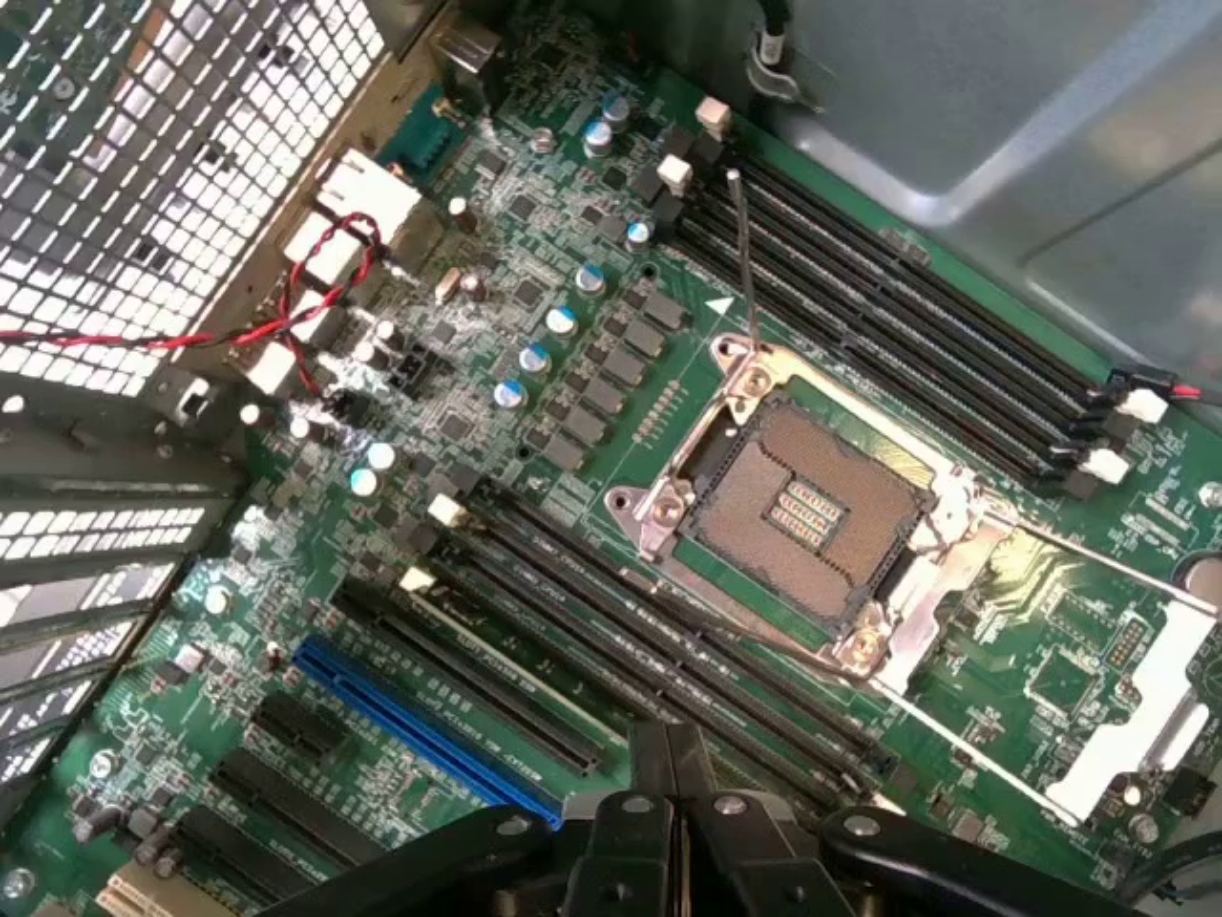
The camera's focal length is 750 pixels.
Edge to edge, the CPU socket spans 3 inches.
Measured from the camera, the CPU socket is 9 inches away.
